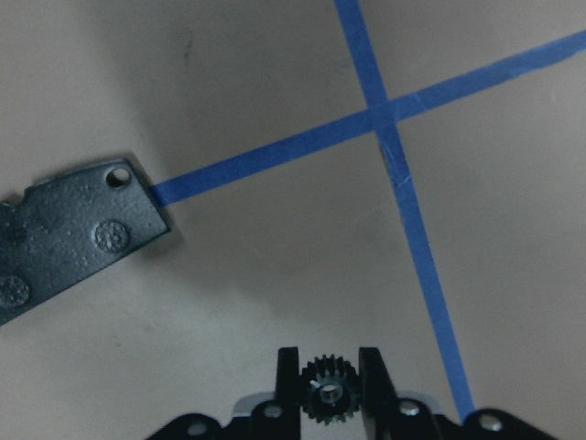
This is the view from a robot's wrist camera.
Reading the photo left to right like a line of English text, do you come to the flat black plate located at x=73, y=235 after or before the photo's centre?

before

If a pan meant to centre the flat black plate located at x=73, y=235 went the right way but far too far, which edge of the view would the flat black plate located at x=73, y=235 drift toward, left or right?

right

